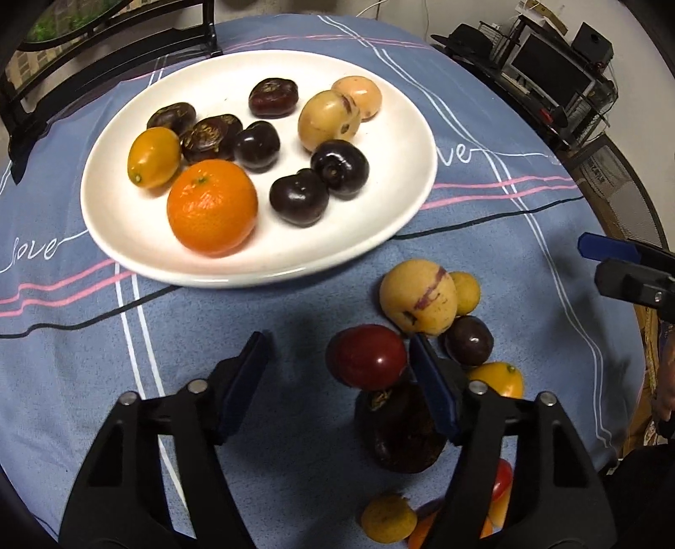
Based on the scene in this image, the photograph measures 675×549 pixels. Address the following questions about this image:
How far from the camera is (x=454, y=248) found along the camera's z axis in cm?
16.2

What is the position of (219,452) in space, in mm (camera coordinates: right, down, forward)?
(-58, 90, 93)

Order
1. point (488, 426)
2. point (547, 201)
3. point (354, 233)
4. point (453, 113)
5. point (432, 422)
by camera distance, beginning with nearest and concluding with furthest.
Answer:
1. point (488, 426)
2. point (432, 422)
3. point (354, 233)
4. point (547, 201)
5. point (453, 113)

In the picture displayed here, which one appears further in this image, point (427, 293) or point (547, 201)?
point (547, 201)

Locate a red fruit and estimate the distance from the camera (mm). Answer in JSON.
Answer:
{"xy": [366, 357], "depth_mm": 102}

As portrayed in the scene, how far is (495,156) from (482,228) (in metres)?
0.105

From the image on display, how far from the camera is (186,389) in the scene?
0.069 metres

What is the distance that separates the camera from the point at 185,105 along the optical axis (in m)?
0.146

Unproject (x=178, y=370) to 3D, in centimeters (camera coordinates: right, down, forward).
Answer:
(-8.0, 5.2, 10.6)

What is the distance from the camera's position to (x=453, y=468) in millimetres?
103

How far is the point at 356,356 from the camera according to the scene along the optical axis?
103mm

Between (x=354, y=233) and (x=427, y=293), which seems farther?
(x=354, y=233)

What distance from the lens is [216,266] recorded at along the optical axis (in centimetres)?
11.1

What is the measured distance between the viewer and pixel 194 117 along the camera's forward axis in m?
0.154

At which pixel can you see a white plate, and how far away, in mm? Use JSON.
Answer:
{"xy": [382, 220], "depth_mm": 130}

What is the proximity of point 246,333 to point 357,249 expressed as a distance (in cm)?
6.8

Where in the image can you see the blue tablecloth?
(85, 338)

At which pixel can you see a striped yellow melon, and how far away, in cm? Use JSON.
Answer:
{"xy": [418, 302], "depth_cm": 10.9}

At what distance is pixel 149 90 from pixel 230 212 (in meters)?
0.189

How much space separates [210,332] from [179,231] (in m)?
0.053

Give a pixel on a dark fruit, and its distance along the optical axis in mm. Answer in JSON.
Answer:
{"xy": [401, 435], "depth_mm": 91}

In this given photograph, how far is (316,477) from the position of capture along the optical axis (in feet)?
0.313
